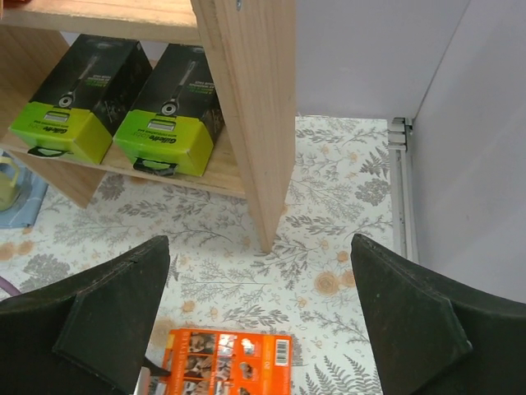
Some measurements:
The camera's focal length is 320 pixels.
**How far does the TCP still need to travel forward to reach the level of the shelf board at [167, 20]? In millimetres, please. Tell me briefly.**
That'd be 134 millimetres.

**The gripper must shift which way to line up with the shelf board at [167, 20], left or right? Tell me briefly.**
I'm going with left.

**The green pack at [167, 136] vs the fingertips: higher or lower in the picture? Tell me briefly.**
The green pack at [167, 136] is higher in the picture.

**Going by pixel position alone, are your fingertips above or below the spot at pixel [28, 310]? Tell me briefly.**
In the image, the fingertips are above the spot at pixel [28, 310].

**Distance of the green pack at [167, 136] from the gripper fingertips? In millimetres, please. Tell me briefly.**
I estimate 261 millimetres.

